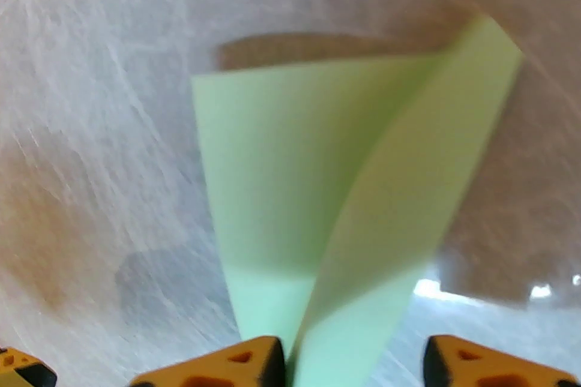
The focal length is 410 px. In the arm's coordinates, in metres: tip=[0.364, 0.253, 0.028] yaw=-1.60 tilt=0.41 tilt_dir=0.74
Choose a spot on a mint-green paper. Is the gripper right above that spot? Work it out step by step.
Mint-green paper: at (341, 168)
Going straight down, the gripper lands at: (375, 296)
Offset right in the picture ≈ -0.010 m
Offset up in the picture ≈ 0.038 m
Picture right, in the arm's axes = (cos(yaw), sin(yaw)) = (cos(-1.60), sin(-1.60)) = (-0.029, -1.000)
Picture up, in the arm's axes = (-sin(yaw), cos(yaw)) = (1.000, -0.029)
Move = offset right · picture right + offset up · picture up = -0.010 · (-0.029, -1.000) + 0.038 · (1.000, -0.029) = (0.038, 0.009) m
New position = tip + move = (0.364, 0.253) + (0.038, 0.009) = (0.402, 0.262) m
Distance to move = √(0.038² + 0.009²) = 0.039 m
Lined up (within 0.02 m)? 0.039 ≥ 0.02, so no
